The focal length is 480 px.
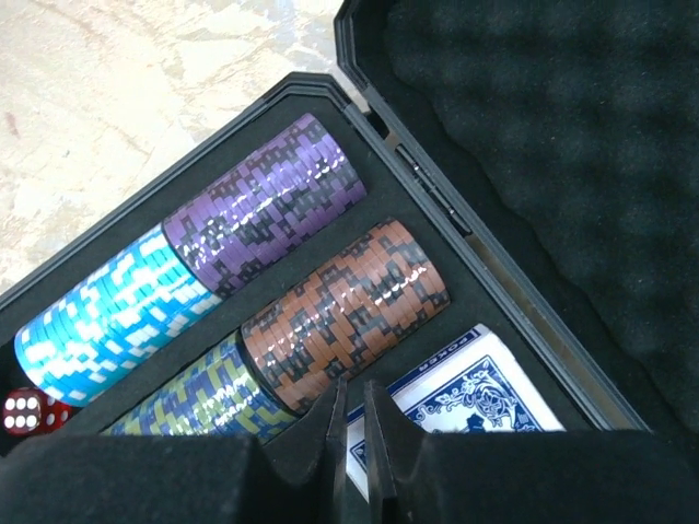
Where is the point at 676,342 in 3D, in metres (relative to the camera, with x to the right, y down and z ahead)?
(0.110, 0.027, 0.155)

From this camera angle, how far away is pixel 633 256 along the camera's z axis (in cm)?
15.5

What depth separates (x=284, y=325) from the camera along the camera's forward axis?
0.16 metres

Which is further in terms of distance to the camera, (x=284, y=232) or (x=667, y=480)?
(x=284, y=232)

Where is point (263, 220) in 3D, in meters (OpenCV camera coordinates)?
(-0.030, -0.015, 0.168)

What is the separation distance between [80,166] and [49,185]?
0.062ft

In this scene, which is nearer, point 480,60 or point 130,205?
point 480,60

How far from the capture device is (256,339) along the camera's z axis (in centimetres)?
16.2

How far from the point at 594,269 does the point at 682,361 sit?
0.04 metres

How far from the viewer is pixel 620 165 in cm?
15.0

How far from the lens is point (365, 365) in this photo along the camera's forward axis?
17.0cm

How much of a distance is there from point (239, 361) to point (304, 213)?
5.6 centimetres

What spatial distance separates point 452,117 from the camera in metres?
0.18

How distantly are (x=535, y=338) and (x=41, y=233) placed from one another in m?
0.24

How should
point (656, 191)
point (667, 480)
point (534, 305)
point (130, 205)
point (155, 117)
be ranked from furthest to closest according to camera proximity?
point (155, 117)
point (130, 205)
point (534, 305)
point (656, 191)
point (667, 480)

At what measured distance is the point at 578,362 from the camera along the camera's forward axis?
164 mm

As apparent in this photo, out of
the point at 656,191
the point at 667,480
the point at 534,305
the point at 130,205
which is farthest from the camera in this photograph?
the point at 130,205

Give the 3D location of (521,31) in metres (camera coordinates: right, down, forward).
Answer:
(0.057, -0.076, 0.155)

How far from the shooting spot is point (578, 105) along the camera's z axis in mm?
152

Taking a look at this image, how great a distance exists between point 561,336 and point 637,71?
0.09 metres

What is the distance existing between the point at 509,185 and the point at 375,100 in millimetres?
59

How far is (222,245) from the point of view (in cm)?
16.8

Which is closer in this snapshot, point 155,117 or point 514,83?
point 514,83
